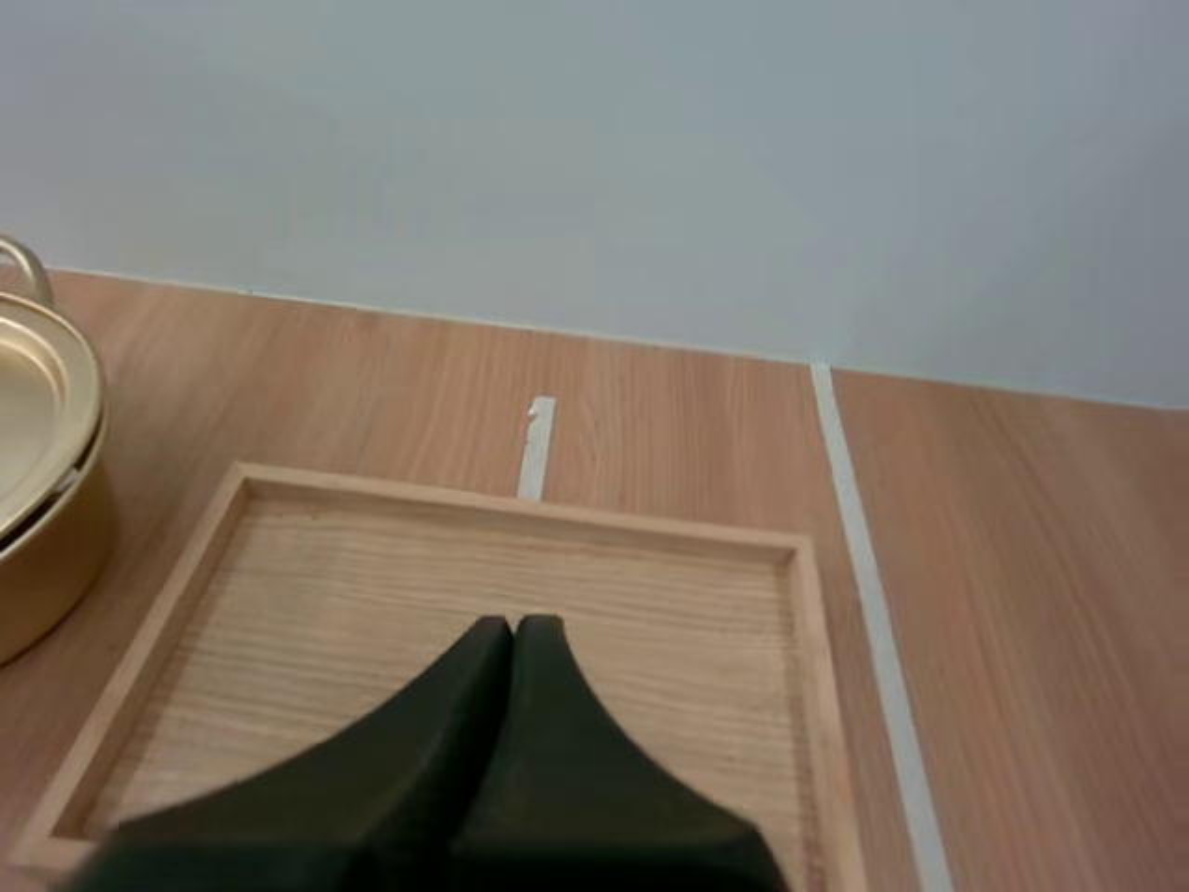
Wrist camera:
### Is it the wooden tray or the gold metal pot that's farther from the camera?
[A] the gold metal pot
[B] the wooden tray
[B] the wooden tray

